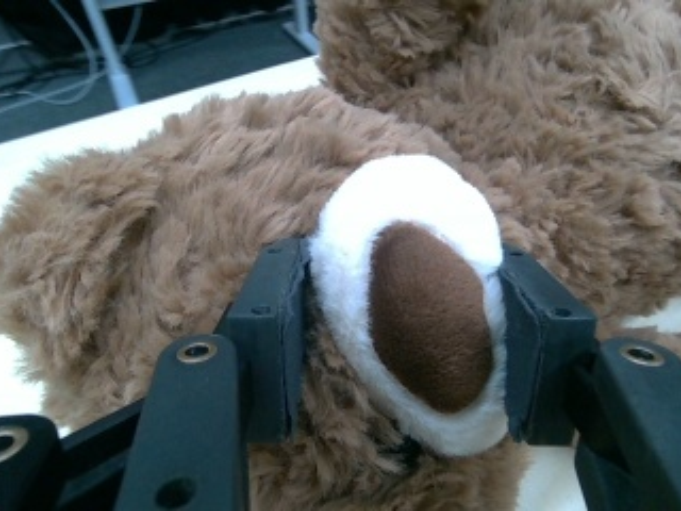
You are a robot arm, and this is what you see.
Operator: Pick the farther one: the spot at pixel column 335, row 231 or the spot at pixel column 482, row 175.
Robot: spot at pixel column 482, row 175
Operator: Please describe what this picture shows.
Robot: A black two-fingered gripper is closed around the white muzzle of a brown plush animal resting on a white surface.
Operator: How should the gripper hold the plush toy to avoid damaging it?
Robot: With a gentle, light squeeze
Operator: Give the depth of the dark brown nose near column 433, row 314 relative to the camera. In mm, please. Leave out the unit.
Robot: 86
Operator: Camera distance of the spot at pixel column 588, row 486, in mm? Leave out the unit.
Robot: 66
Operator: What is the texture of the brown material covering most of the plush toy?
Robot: Shaggy and furry
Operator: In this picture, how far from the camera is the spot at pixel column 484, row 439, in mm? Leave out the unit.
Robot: 88
